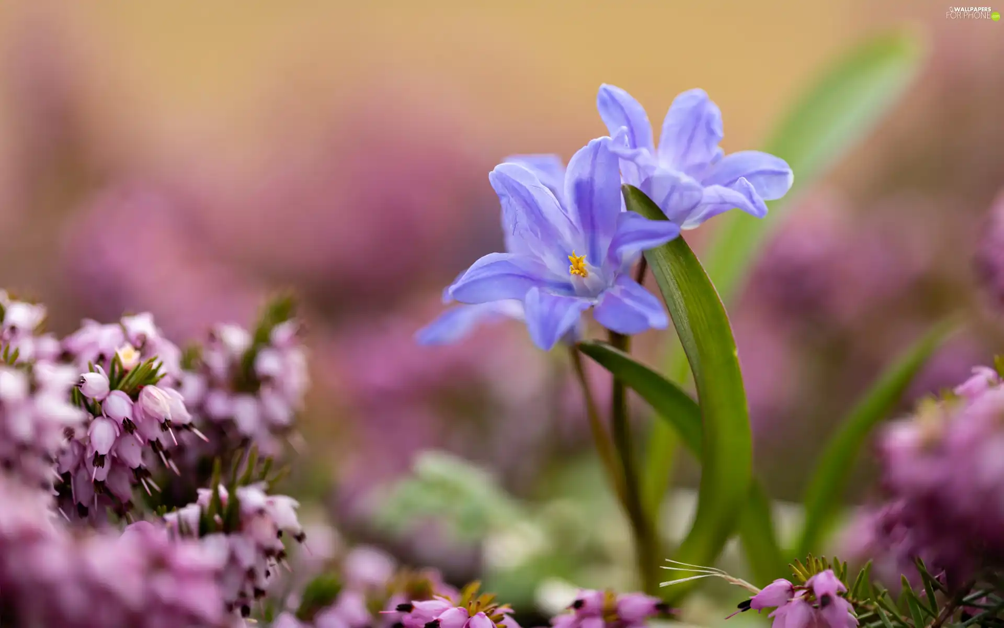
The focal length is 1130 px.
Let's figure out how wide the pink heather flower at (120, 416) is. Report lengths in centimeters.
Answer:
2.2
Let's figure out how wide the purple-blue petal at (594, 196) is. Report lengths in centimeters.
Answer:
0.8
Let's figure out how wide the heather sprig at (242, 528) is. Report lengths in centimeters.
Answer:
2.1
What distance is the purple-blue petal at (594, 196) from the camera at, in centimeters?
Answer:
15.9
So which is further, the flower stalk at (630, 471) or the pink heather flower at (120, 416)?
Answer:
flower stalk
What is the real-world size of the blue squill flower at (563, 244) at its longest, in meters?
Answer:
0.034
